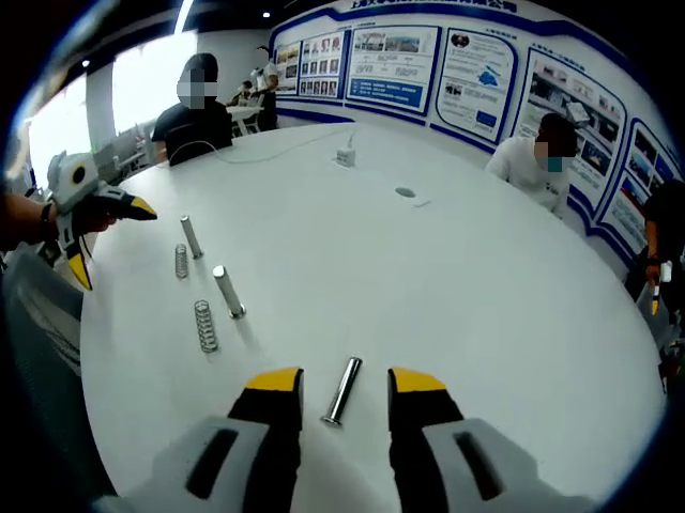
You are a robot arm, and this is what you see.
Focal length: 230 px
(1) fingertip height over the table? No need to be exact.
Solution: 0.05 metres
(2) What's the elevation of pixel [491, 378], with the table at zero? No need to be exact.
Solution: 0.00 metres
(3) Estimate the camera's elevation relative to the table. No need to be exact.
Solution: 0.18 metres
